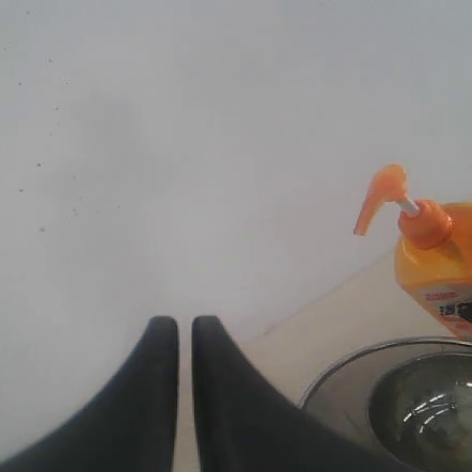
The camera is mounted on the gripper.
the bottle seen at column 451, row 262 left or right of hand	Right
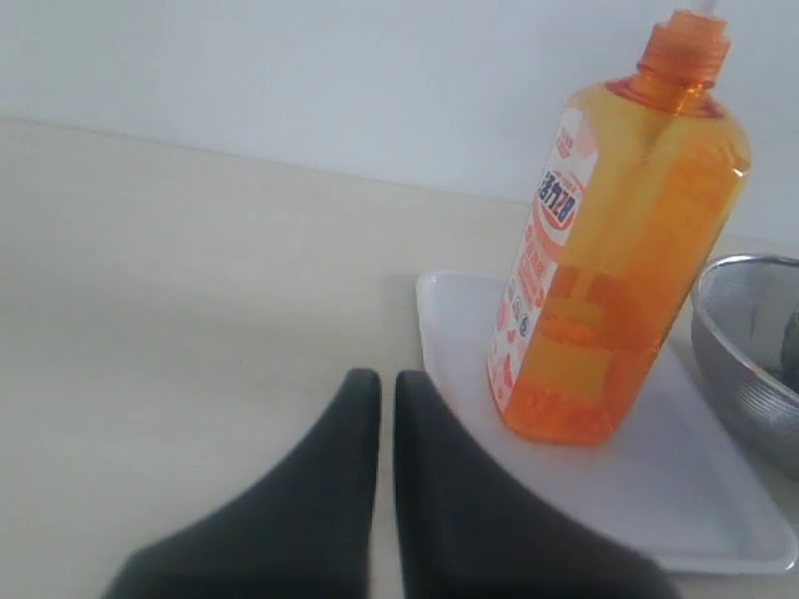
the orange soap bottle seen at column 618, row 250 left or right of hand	Right
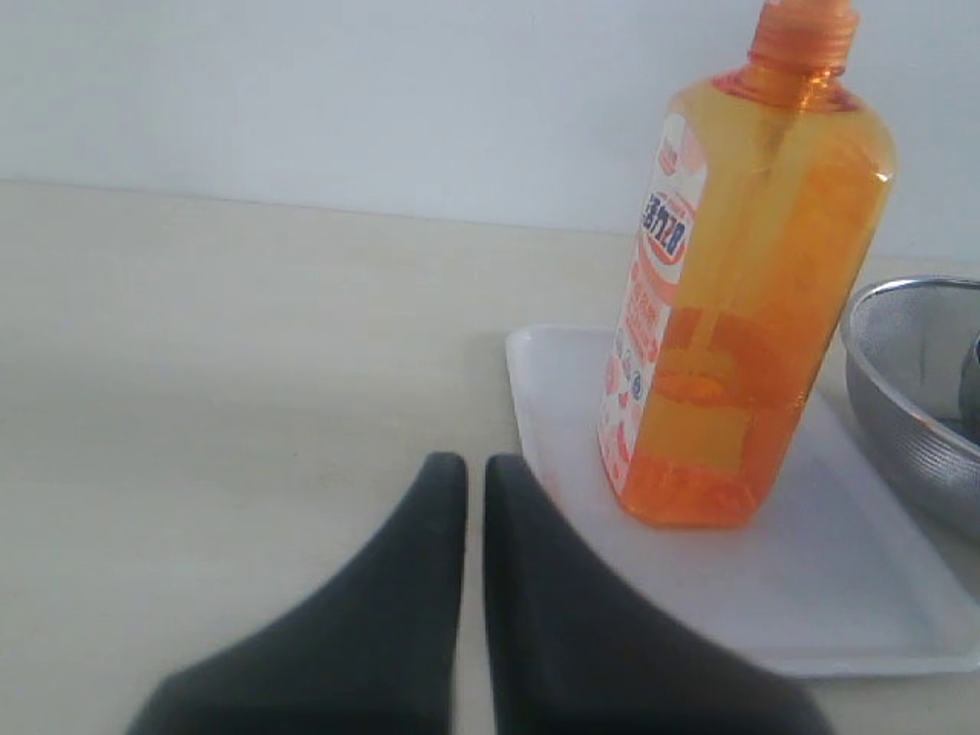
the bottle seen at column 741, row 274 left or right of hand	Right
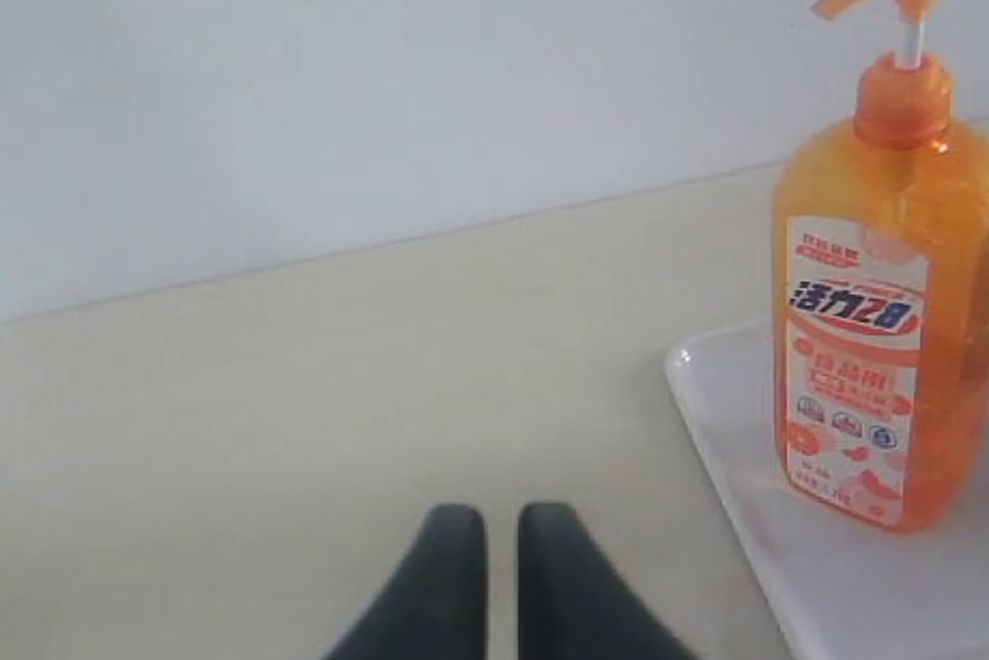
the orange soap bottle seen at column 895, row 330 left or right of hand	Right
